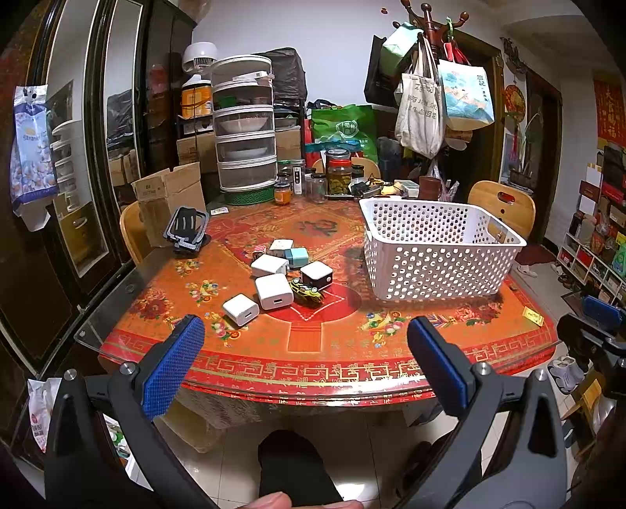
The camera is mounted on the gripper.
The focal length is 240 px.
farther from viewpoint pixel <228, 222> vs pixel <380, 163>: pixel <380, 163>
pixel <254, 353> range from camera: 0.31 m
nearest pick (pixel <459, 407>, pixel <398, 339>): pixel <459, 407>
deeper of pixel <155, 333> and pixel <301, 54>: pixel <301, 54>
estimated 3D distance, pixel <459, 407> to pixel <228, 222>: 0.77 m
